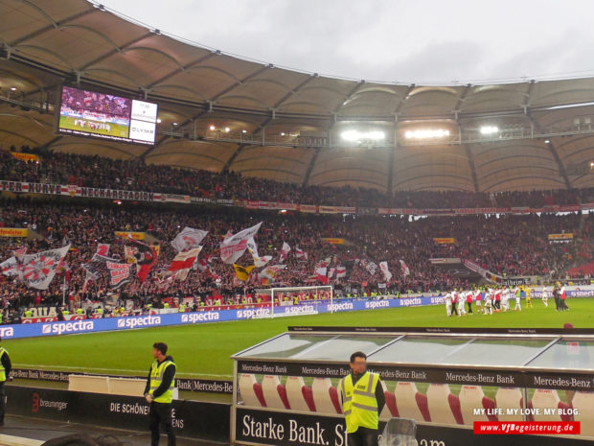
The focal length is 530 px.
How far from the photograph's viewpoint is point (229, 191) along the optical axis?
5244 centimetres

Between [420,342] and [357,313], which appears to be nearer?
[420,342]

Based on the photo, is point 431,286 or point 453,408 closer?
point 453,408

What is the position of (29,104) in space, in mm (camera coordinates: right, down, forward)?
(-18138, -8047, 35719)

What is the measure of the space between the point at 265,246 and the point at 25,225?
834 inches

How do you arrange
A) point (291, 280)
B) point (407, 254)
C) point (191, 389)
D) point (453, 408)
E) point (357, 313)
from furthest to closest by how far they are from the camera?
point (407, 254) > point (291, 280) > point (357, 313) > point (191, 389) > point (453, 408)

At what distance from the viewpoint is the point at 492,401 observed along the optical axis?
7.28 metres

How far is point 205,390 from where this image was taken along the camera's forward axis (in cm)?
1211

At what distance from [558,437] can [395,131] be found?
151 feet

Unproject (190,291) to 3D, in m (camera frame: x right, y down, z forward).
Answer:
(-8.16, 5.20, 40.28)

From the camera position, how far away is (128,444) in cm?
930

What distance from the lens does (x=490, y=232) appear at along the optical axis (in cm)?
6366

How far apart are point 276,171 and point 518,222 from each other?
100ft

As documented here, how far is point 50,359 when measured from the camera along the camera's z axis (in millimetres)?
19016

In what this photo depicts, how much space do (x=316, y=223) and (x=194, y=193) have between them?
16.4 meters

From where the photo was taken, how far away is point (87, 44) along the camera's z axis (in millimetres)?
33688

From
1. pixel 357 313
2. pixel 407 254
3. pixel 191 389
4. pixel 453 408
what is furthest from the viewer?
pixel 407 254

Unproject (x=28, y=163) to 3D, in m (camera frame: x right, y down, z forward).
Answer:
(-20.74, -4.58, 40.69)

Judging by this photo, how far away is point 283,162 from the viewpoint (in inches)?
2237

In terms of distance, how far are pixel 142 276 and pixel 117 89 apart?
1415 centimetres

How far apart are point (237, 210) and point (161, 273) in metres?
16.3

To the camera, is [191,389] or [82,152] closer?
[191,389]

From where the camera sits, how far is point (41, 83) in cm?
3722
